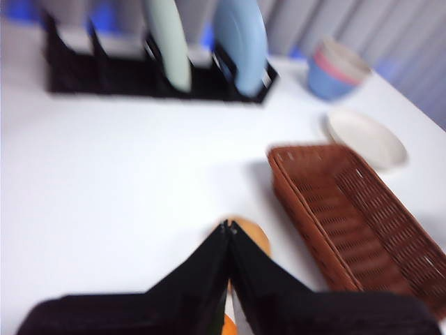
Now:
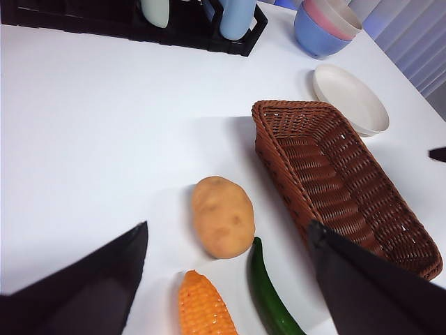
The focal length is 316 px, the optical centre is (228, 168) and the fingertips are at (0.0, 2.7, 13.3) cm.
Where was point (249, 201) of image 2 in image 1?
[265, 237]
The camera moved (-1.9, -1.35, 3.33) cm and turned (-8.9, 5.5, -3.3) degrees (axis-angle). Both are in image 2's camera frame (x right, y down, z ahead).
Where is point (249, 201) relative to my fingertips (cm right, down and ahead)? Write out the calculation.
Same point in image 1: (265, 237)
Lens distortion: small
Corrected for the turn = (265, 237) rotated by (8.9, -5.5, 3.3) degrees = (231, 188)
Parallax in x = 231 - 249 = -18 px
Pixels from centre = 231 - 228 = 3 px
Depth = (focal length * move right - pixels from centre * move ahead) / parallax = (316 * (-1.9) - 3 * 3.33) / (-18) = (-600.4 - 9.99) / (-18) = -610.39 / (-18) = 33.9 cm
Right of the camera = (x - centre x) * depth / focal length = (249 - 228) * 33.9 / 316 = 2.3 cm
Down from the camera = (y - centre y) * depth / focal length = (201 - 168) * 33.9 / 316 = 3.5 cm
Offset = (right, down, depth) - fingertips = (2.3, 3.5, 33.9) - (0.0, 2.7, 13.3) = (2.3, 0.8, 20.6) cm
Is that point where the fingertips would close? no
